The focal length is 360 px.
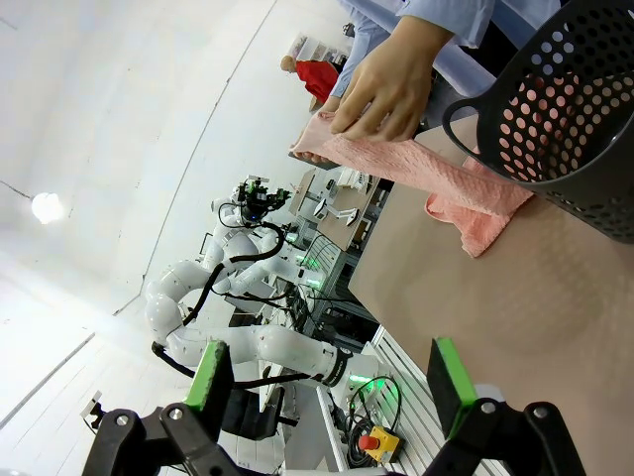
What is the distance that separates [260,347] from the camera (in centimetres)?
95.4

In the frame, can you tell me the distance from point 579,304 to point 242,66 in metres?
4.74

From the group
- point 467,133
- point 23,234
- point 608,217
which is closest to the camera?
point 608,217

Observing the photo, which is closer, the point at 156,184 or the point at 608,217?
the point at 608,217

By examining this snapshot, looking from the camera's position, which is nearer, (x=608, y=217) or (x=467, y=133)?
(x=608, y=217)

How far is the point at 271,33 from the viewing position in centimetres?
415.7

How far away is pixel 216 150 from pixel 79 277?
267.9 cm

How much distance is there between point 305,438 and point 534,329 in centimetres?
105.7

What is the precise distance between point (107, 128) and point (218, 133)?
1.56m

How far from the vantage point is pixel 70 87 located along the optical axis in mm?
3679

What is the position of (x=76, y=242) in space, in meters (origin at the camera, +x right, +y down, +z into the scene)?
(-3.486, -0.043, 4.310)

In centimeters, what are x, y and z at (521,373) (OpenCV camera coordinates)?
(27.5, 17.4, 41.2)

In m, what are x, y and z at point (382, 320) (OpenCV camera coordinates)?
(0.160, 0.191, 0.885)

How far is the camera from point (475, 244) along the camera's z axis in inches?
24.05

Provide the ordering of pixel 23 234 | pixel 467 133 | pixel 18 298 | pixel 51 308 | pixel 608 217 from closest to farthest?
1. pixel 608 217
2. pixel 467 133
3. pixel 18 298
4. pixel 51 308
5. pixel 23 234

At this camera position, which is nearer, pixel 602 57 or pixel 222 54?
pixel 602 57

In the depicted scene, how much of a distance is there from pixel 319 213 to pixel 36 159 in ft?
13.61

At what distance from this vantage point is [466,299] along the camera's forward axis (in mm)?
604

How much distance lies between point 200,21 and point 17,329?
4.25 metres

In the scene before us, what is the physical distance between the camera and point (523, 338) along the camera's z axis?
437 mm

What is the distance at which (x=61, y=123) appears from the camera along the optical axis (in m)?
3.79

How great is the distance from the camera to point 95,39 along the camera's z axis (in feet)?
11.72

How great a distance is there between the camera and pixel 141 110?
4.08m
